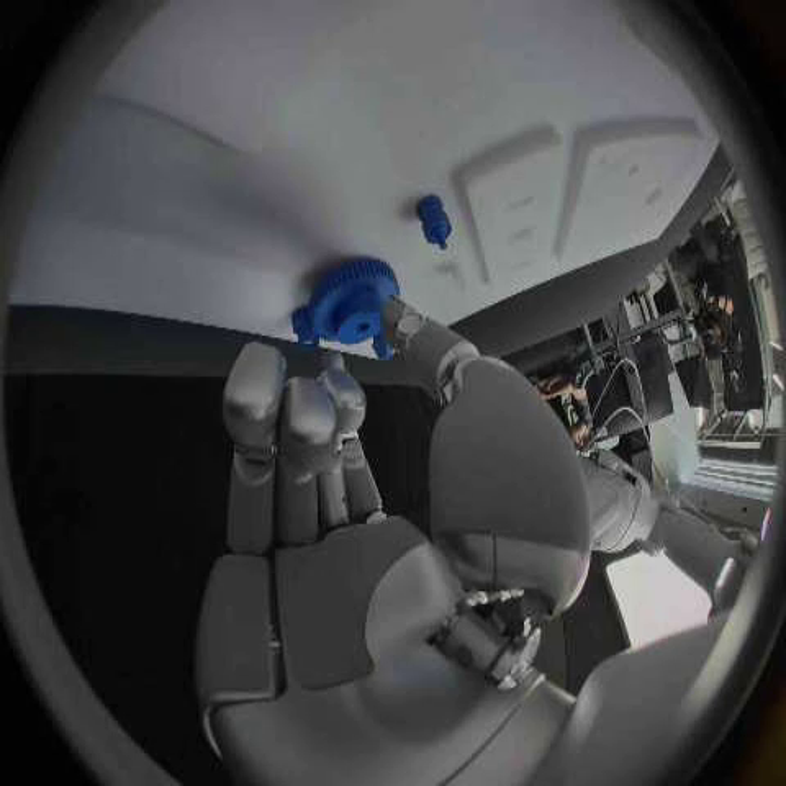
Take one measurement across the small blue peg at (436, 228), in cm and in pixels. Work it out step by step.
Actual span ≈ 2.4 cm
Edge pixels: (425, 195), (444, 249)
Span in the image = √((444 − 425)² + (249 − 195)²) = 57 px
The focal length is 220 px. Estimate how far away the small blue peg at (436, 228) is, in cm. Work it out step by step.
Depth = focal length × actual span / span in the image = 220 × 2.4 / 57 = 9.3 cm
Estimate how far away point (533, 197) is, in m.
0.083
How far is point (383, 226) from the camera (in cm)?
10.1
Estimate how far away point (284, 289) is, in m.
0.122
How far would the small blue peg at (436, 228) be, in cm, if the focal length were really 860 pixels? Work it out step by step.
Depth = focal length × actual span / span in the image = 860 × 2.4 / 57 = 36.2 cm
